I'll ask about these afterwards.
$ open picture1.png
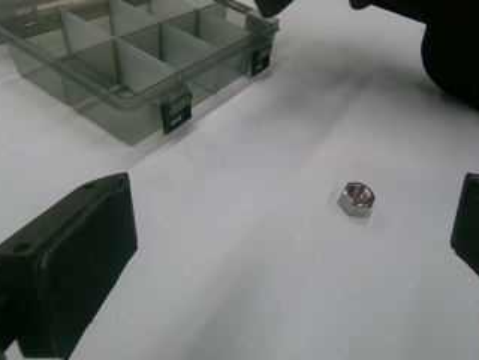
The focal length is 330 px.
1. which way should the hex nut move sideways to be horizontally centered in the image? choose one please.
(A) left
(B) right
A
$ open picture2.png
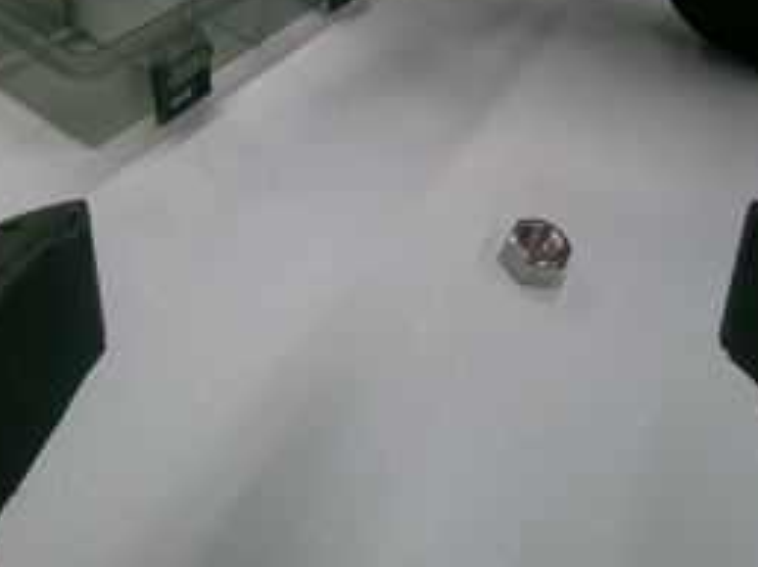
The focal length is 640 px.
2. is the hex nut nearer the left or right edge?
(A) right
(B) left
A
